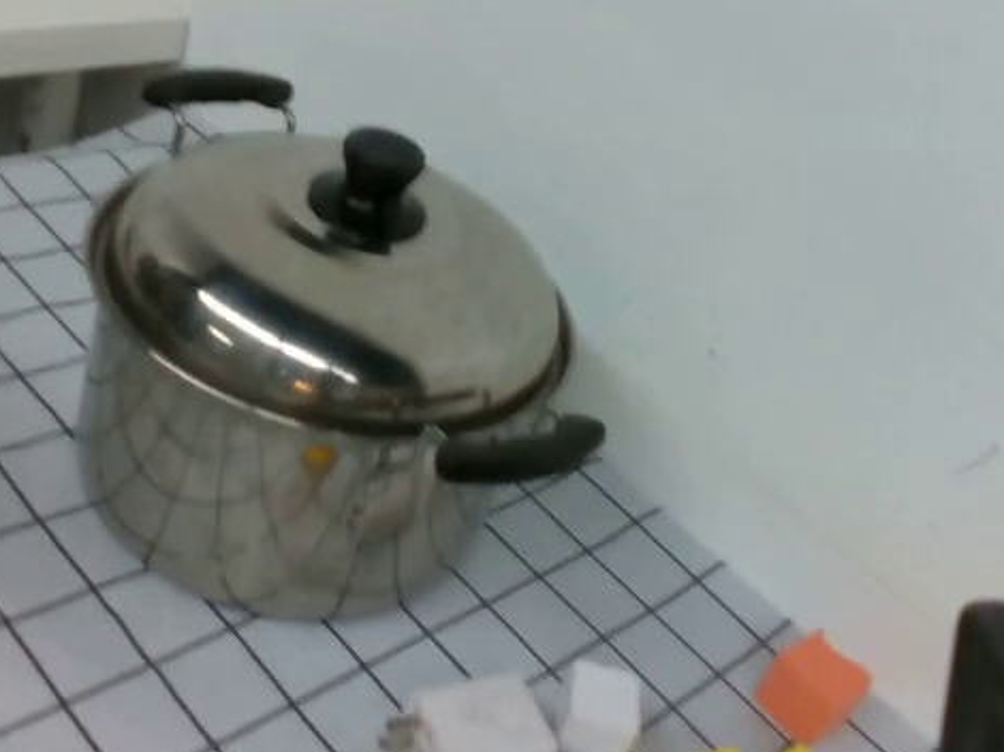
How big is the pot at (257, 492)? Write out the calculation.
Actual size: about 21.4 cm
Edges: (90, 269), (541, 475)
Size in pixels = sqrt((541 - 90)^2 + (475 - 269)^2) = 496 px
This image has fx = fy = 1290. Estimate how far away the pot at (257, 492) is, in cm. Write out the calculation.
Depth = focal length * actual size / size in pixels = 1290 * 21.4 / 496 = 55.7 cm
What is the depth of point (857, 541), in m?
0.663
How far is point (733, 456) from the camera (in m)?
0.702
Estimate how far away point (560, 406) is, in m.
0.781
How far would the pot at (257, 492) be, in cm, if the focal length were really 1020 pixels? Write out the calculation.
Depth = focal length * actual size / size in pixels = 1020 * 21.4 / 496 = 44.0 cm
